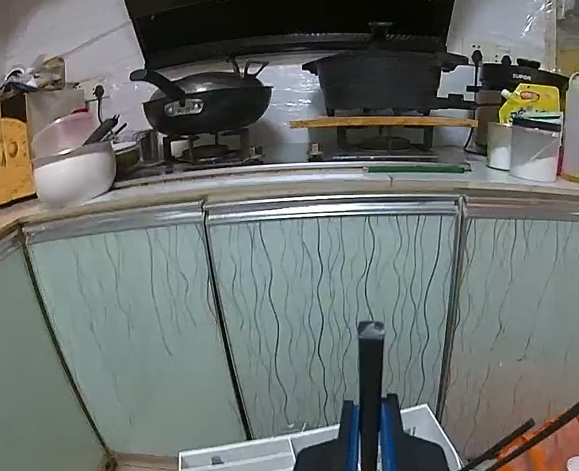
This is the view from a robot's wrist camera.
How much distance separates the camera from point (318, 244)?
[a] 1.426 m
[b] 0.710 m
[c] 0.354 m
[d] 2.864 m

[b]

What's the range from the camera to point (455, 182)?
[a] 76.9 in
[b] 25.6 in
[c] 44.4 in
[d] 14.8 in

[b]

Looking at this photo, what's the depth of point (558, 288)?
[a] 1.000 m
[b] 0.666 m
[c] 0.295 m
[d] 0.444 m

[b]

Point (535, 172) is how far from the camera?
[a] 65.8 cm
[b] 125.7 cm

[a]

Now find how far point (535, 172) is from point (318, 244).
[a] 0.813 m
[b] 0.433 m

[b]

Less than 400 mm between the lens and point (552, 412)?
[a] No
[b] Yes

[a]

